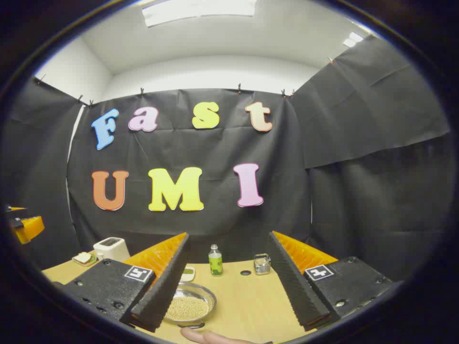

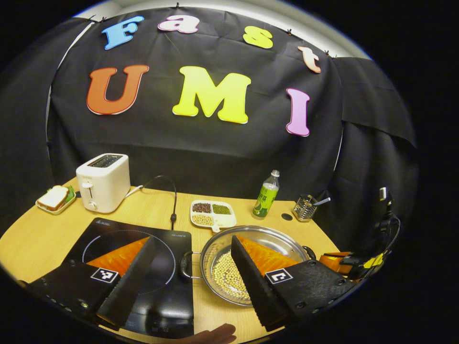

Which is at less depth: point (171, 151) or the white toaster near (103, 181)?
the white toaster near (103, 181)

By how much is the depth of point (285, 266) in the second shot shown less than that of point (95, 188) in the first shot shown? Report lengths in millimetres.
653 millimeters

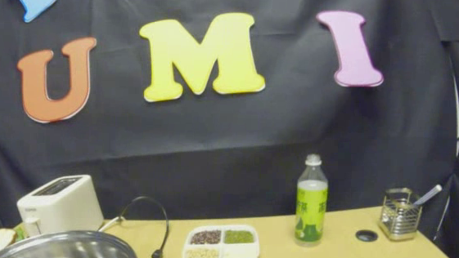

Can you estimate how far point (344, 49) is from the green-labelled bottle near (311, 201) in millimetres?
575 millimeters

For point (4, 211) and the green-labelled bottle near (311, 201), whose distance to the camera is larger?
point (4, 211)

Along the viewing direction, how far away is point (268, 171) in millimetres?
775 millimeters

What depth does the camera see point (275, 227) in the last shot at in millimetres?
599 millimeters

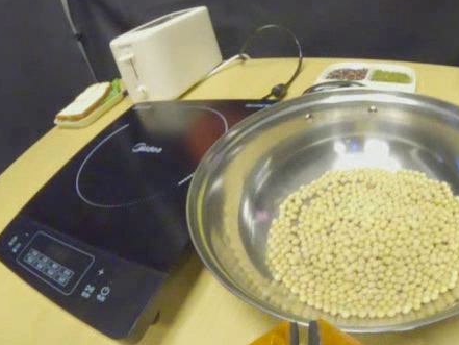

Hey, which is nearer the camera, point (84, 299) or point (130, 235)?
point (84, 299)

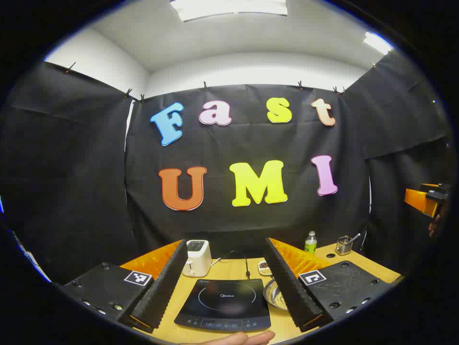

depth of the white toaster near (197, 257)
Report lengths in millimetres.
533 millimeters

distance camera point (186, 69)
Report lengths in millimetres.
1510 millimeters

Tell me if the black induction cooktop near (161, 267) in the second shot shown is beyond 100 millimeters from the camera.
yes

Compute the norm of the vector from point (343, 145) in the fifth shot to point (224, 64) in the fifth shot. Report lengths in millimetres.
1580 millimeters

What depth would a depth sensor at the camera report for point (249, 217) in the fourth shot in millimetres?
302 millimeters

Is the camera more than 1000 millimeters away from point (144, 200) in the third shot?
no

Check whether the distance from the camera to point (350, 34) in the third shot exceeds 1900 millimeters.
no

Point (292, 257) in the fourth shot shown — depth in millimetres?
269 millimeters

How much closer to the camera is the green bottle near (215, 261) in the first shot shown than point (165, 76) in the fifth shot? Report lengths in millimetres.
972 millimeters

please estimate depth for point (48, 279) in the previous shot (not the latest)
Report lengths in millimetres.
265 millimeters

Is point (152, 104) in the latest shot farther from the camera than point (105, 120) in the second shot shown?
yes

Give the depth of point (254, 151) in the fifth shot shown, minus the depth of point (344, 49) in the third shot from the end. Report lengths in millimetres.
173 millimeters

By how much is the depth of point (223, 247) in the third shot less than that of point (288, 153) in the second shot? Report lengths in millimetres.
230 millimeters

